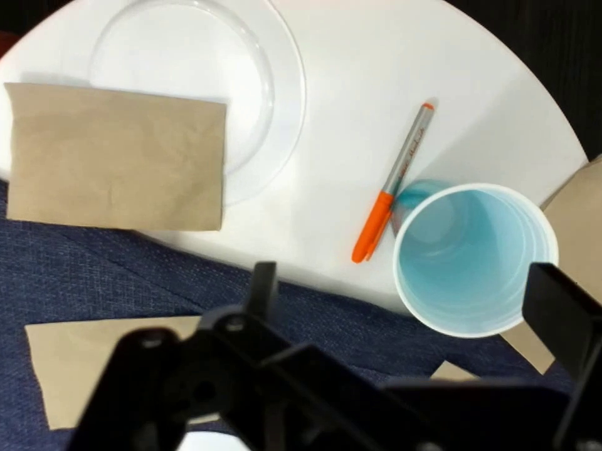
What depth does the camera see the surface at <500, 190> at?
[a] 39.2 centimeters [b] 17.4 centimeters [c] 26.1 centimeters
[c] 26.1 centimeters

Tell me how far it is between the orange marker at pixel <387, 195> and the surface at <500, 190>.
[a] 12.2 centimeters [b] 23.3 centimeters [c] 44.8 centimeters [d] 6.3 centimeters
[a] 12.2 centimeters

I need the actual distance from the surface at <476, 155> to the surface at <413, 297>, not the on-screen one.
[a] 6.6 centimeters [b] 13.8 centimeters
[b] 13.8 centimeters

